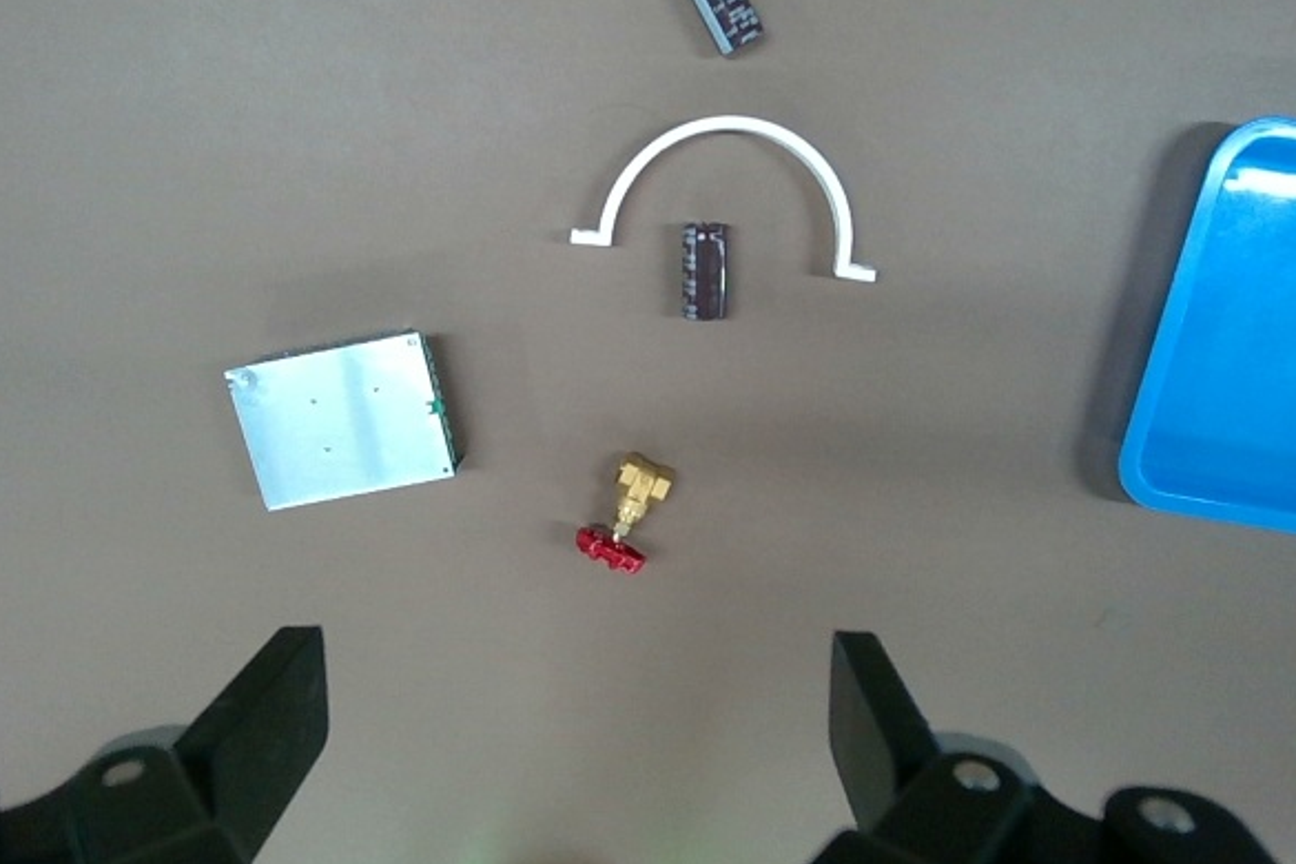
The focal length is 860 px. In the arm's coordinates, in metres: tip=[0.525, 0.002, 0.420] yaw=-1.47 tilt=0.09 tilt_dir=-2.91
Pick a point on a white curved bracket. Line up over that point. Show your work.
White curved bracket: pixel (725, 122)
Spot straight below the gripper: (609, 335)
Error right in the image: about 0.075 m
Error up in the image: about 0.137 m
Image right, in the arm's axes = (cos(yaw), sin(yaw)) = (cos(-1.47), sin(-1.47)) = (0.101, -0.995)
Image up, in the arm's axes = (-sin(yaw), cos(yaw)) = (0.995, 0.101)
Move = error right * image right + error up * image up = 0.075 * (0.101, -0.995) + 0.137 * (0.995, 0.101) = (0.144, -0.061) m
Target = tip + move = (0.525, 0.002) + (0.144, -0.061) = (0.669, -0.059) m
Length of the move = sqrt(0.144^2 + (-0.061)^2) = 0.156 m
Already lined up (within 0.02 m)? 0.156 >= 0.02, so no
